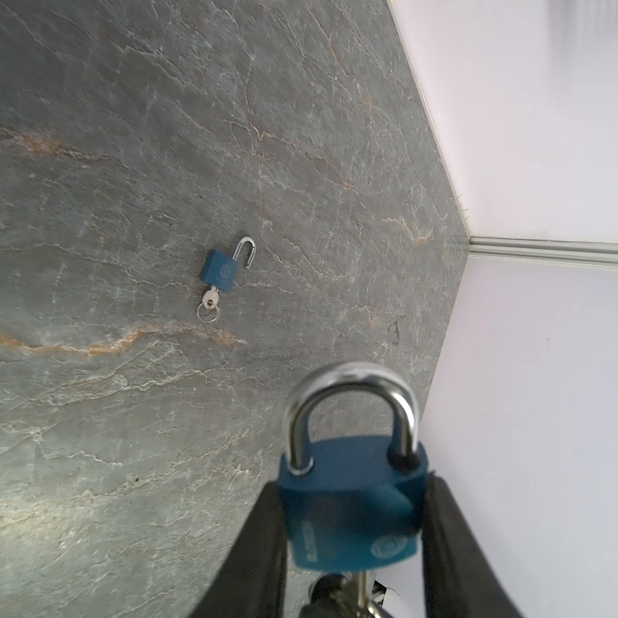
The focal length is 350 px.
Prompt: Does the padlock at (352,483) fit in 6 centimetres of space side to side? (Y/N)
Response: Y

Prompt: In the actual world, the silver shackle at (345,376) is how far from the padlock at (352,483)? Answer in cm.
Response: 2.3 centimetres

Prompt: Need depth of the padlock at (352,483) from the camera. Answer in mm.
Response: 81 millimetres

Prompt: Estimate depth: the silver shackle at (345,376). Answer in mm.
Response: 83 millimetres

